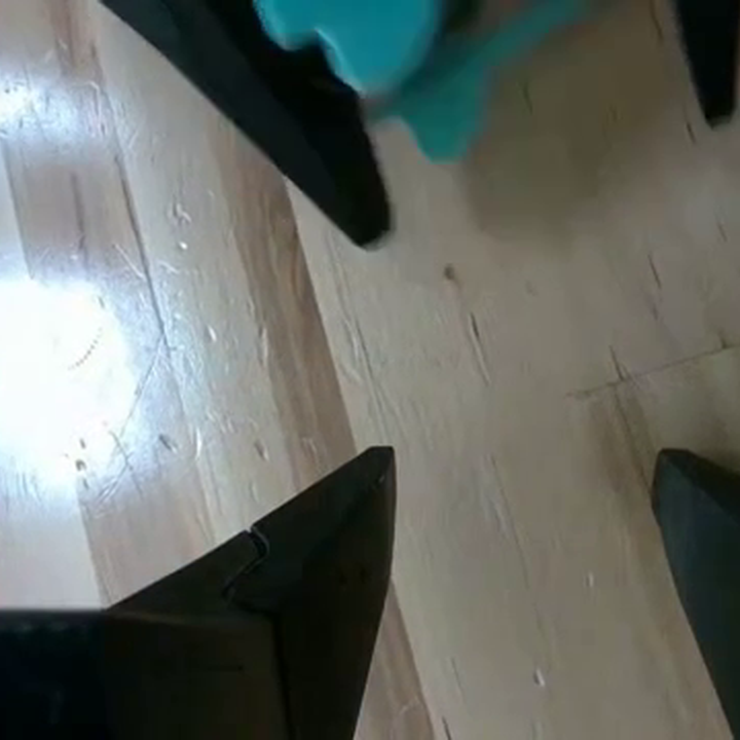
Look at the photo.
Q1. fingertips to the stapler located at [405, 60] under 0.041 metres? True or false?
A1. false

